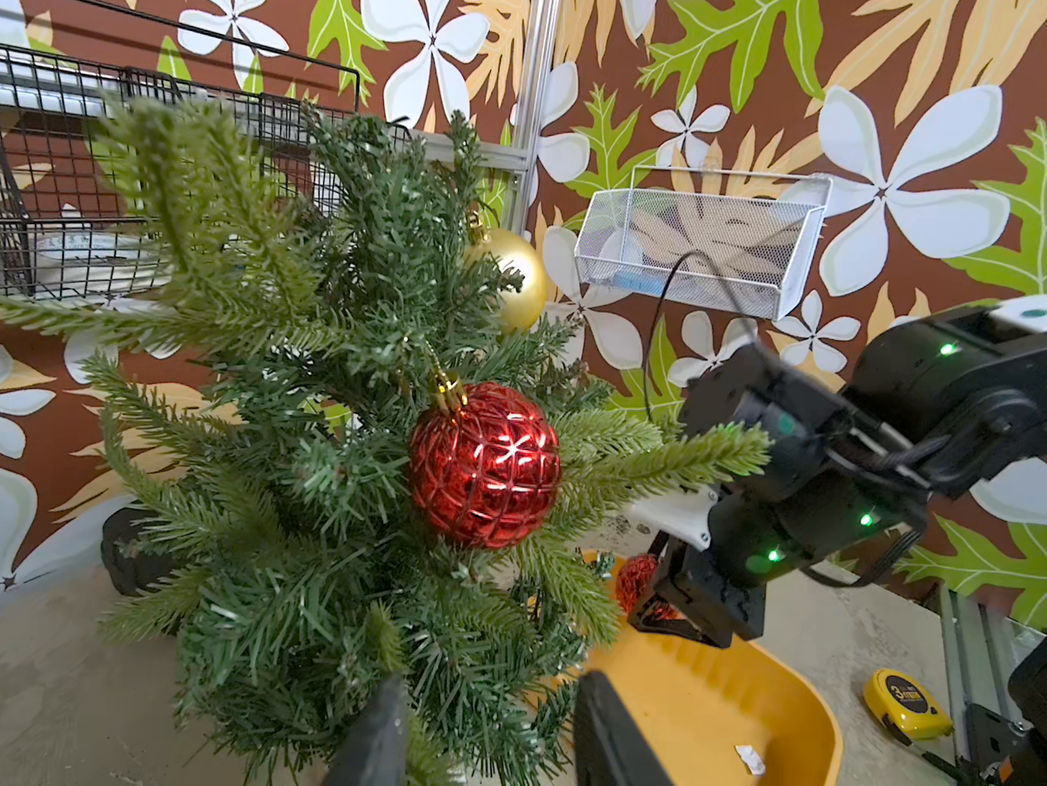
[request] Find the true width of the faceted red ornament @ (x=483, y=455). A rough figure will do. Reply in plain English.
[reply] The faceted red ornament @ (x=483, y=455) is roughly 5 centimetres across.
